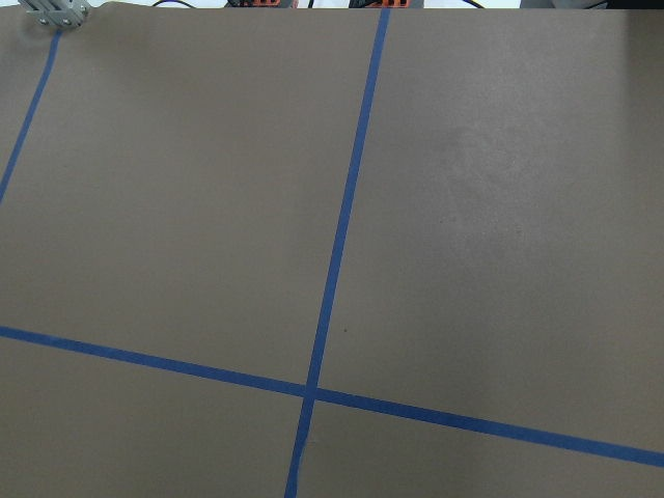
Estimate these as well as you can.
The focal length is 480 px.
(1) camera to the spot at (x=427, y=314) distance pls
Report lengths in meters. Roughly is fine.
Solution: 0.41 m
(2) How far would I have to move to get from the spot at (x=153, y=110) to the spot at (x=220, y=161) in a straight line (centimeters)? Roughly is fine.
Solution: 11 cm
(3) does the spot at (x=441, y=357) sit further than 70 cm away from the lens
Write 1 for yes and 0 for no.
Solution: 0
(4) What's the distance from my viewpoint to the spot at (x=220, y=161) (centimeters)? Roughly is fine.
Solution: 49 cm
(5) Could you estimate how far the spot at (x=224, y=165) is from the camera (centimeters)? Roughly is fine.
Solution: 49 cm
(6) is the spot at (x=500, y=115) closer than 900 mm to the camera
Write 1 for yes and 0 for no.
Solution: 1
